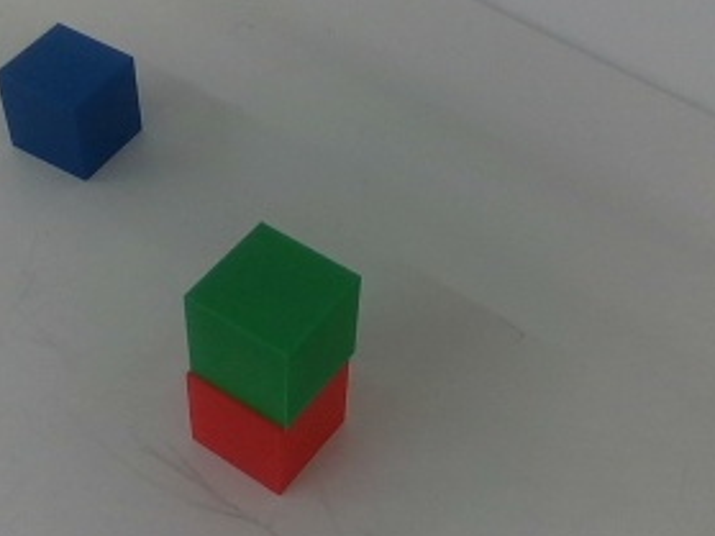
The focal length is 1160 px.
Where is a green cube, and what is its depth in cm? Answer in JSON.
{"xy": [275, 298], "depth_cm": 44.8}
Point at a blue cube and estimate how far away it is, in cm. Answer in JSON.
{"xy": [70, 93], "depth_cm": 59.4}
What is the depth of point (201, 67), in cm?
69.2
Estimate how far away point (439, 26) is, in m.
0.728
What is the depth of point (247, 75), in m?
0.691
